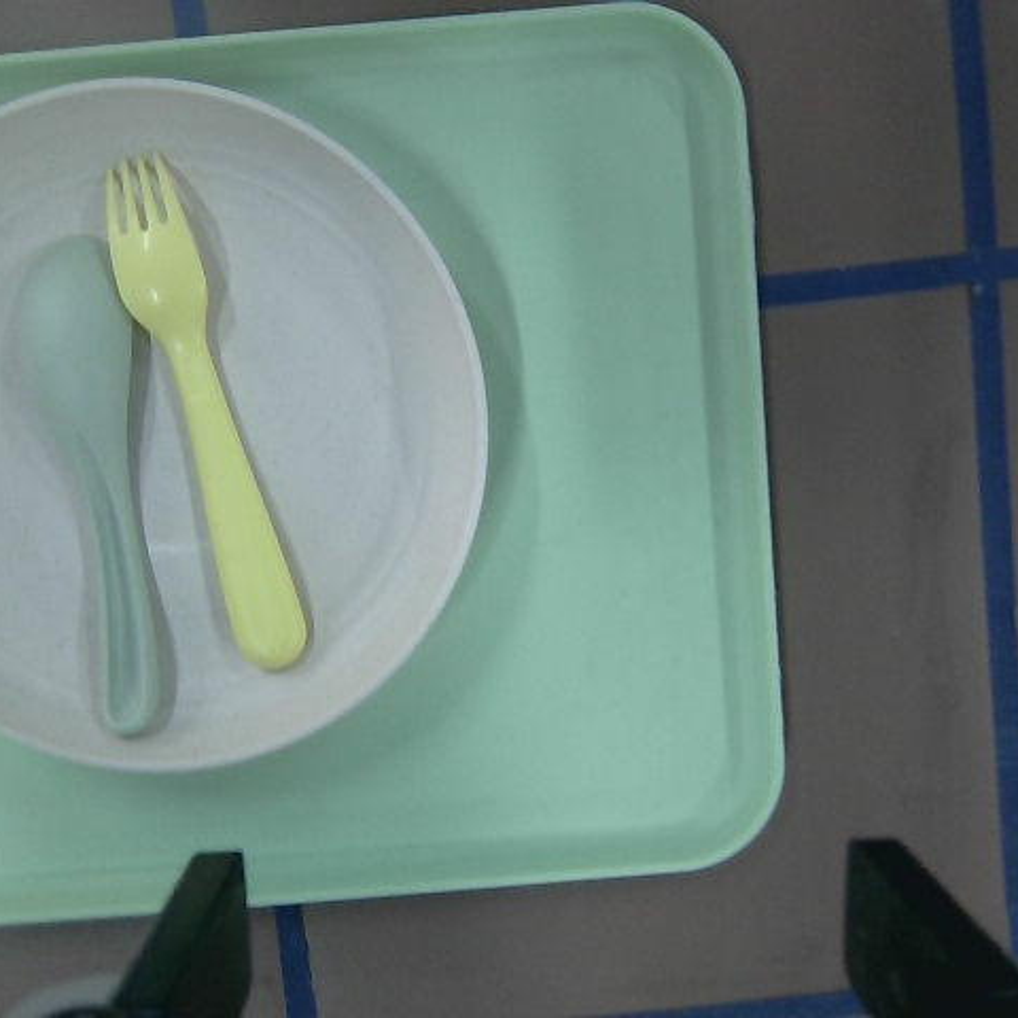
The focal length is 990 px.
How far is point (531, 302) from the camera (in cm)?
29.4
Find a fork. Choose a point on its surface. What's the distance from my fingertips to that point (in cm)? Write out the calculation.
Where the fingertips would meet: at (539, 866), depth ≈ 16.0 cm
Fork: at (153, 253), depth ≈ 27.9 cm
Ahead = object depth - fingertip depth = 27.9 - 16.0 = 11.9 cm
Right of the fingertips ≈ -10.0 cm
Down from the fingertips ≈ -13.1 cm
Straight-line distance = sqrt(ahead^2 + right^2 + down^2) = sqrt(11.9^2 + (-10.0)^2 + (-13.1)^2) = 20.3 cm
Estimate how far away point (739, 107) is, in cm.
28.3
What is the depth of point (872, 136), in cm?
29.0
